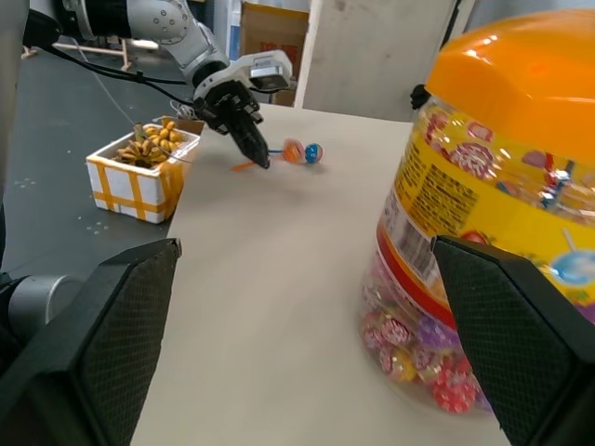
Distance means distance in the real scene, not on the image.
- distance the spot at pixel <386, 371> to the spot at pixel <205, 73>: 392 mm
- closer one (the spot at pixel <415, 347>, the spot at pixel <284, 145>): The spot at pixel <415, 347>
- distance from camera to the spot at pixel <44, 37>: 370 mm
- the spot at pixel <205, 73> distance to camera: 455 mm
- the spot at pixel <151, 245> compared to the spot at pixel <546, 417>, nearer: The spot at pixel <546, 417>
